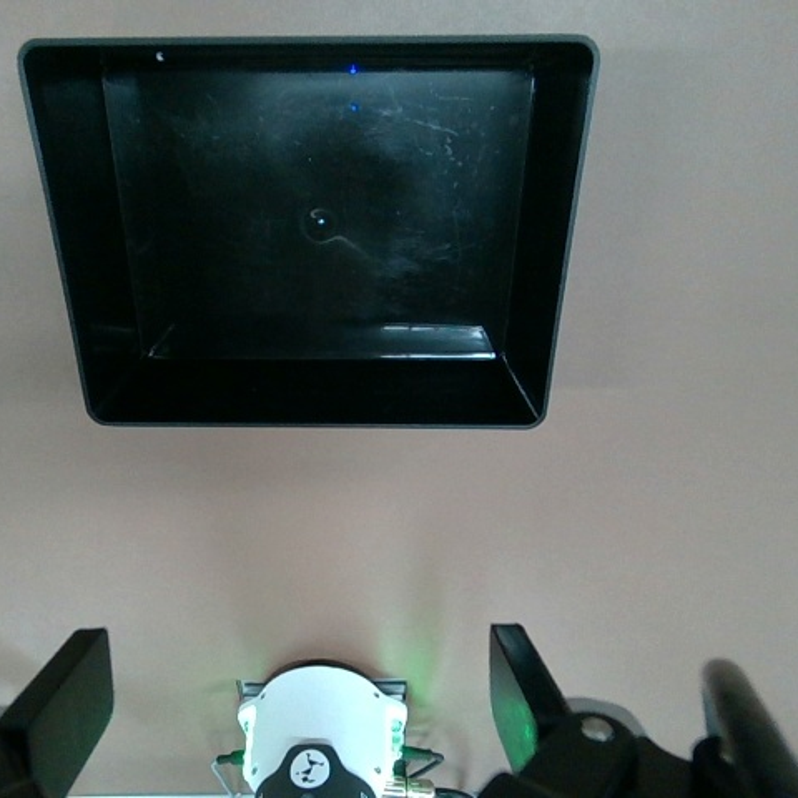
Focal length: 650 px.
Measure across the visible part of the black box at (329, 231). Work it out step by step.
True size ≈ 32.7 cm
Endpoints: (52, 231), (572, 231)
Size in pixels = 572 - 52 = 520 px
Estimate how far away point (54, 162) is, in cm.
39.9
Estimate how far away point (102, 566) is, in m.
0.650
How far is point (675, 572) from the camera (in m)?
0.623
